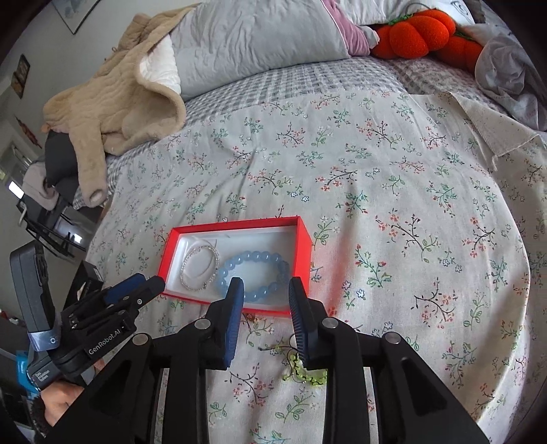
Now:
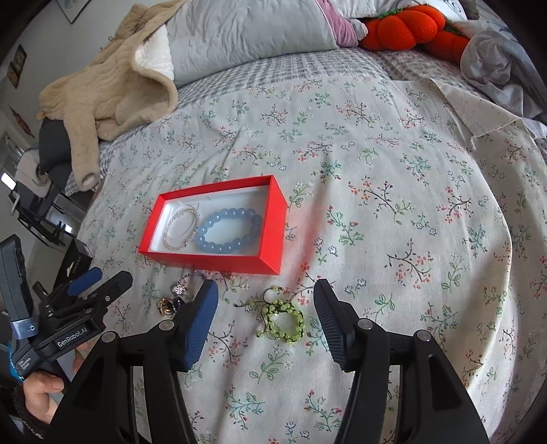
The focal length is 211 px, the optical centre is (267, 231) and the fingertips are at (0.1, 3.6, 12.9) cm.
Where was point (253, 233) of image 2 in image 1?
[280, 281]
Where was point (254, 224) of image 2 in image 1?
[280, 272]
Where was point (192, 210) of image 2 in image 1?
[210, 248]
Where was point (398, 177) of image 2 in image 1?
[425, 208]
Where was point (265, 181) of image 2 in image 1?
[292, 221]
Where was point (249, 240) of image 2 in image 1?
[276, 289]
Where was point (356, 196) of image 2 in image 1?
[384, 233]
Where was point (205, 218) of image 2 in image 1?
[225, 259]
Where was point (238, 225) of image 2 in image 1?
[263, 270]
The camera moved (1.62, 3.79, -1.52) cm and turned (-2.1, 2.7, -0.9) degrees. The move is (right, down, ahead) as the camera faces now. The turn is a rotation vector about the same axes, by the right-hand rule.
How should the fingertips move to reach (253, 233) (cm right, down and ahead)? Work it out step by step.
In image 1: (280, 281)
Lens distortion: small
Corrected for the turn = (280, 281) rotated by (2.1, -2.7, 0.9) degrees = (269, 273)
Parallax in y = 273 - 233 = 40 px
Pixels from centre = 273 - 231 = 42 px
Depth = (focal length * move down - pixels from centre * move ahead) / parallax = (211 * 3.79 - 42 * (-1.52)) / 40 = (799.69 - (-63.84)) / 40 = 863.53 / 40 = 21.6 cm
Right of the camera = (x - centre x) * depth / focal length = (253 - 267) * 21.6 / 211 = -1.4 cm
Down from the camera = (y - centre y) * depth / focal length = (233 - 231) * 21.6 / 211 = 0.2 cm
Offset = (right, down, depth) - fingertips = (-1.4, 0.2, 21.6) - (0.1, 3.6, 12.9) = (-1.5, -3.4, 8.7) cm
If I closed now, would that point be between the fingertips? no
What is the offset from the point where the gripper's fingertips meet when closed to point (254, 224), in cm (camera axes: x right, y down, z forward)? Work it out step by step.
In image 1: (280, 272)
Lens distortion: small
Corrected for the turn = (280, 272) rotated by (2.1, -2.7, 0.9) degrees = (269, 264)
Parallax in y = 264 - 224 = 40 px
Pixels from centre = 264 - 231 = 33 px
Depth = (focal length * move down - pixels from centre * move ahead) / parallax = (211 * 3.79 - 33 * (-1.52)) / 40 = (799.69 - (-50.16)) / 40 = 849.85 / 40 = 21.2 cm
Right of the camera = (x - centre x) * depth / focal length = (254 - 267) * 21.2 / 211 = -1.3 cm
Down from the camera = (y - centre y) * depth / focal length = (224 - 231) * 21.2 / 211 = -0.7 cm
Offset = (right, down, depth) - fingertips = (-1.3, -0.7, 21.2) - (0.1, 3.6, 12.9) = (-1.4, -4.3, 8.3) cm
If I closed now, would that point be between the fingertips? no
